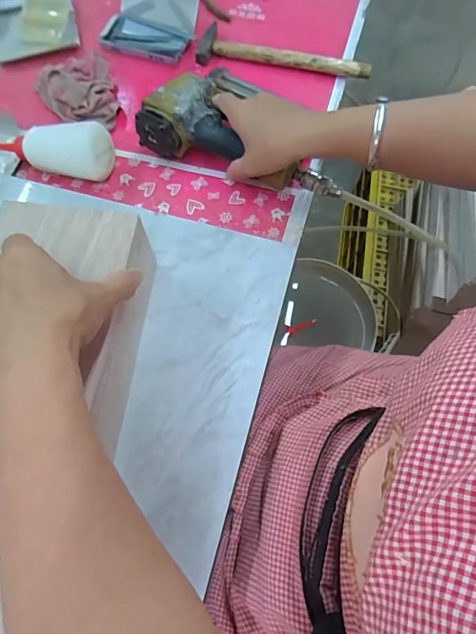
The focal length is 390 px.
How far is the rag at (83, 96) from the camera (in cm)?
54.4
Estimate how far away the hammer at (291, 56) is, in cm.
56.7
